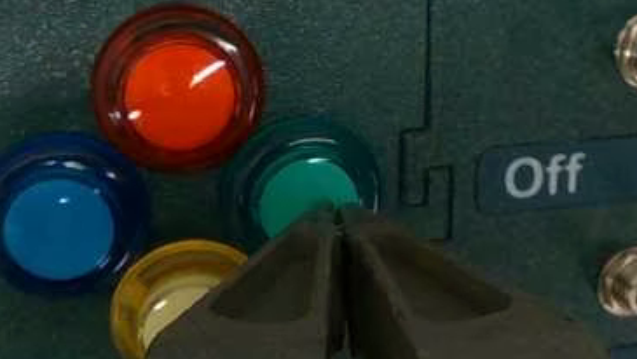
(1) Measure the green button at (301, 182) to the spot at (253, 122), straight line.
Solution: approx 0.014 meters
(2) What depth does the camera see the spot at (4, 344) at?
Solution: About 0.150 meters.
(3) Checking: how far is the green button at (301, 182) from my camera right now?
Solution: About 0.144 meters from the camera.
